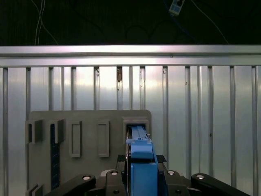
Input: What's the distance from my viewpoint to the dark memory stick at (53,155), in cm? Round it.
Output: It's 25cm away.
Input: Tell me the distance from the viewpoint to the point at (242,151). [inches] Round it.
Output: The point at (242,151) sits about 11in away.
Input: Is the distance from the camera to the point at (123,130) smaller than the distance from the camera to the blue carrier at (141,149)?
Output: no
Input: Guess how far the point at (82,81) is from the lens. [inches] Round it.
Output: Looks like 11in.
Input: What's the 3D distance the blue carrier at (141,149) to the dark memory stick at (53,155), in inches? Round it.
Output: They're about 7in apart.
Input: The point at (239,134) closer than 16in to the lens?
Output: yes
